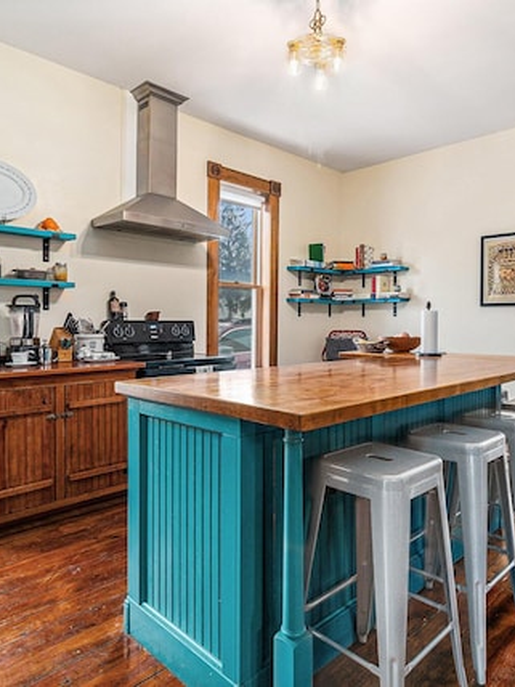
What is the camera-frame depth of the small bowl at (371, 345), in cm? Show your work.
Edge pixels: (354, 344), (385, 347)
Real span parallel to the image plane ≈ 18.8 cm
Apparent span = √((385 - 354)² + (347 - 344)²) = 31 px
Focal length ≈ 510 px
Distance = focal length · real span / apparent span = 510 · 18.8 / 31 = 309.3 cm
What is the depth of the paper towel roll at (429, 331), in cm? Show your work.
Edge pixels: (429, 301), (429, 355)
Real span parallel to the image plane ≈ 30.2 cm
Apparent span = 355 - 301 = 54 px
Distance = focal length · real span / apparent span = 510 · 30.2 / 54 = 285.2 cm
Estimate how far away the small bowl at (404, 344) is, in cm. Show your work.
Edge pixels: (385, 345), (420, 343)
Real span parallel to the image plane ≈ 20.2 cm
Apparent span = √((420 - 385)² + (345 - 343)²) = 35 px
Distance = focal length · real span / apparent span = 510 · 20.2 / 35 = 294.3 cm
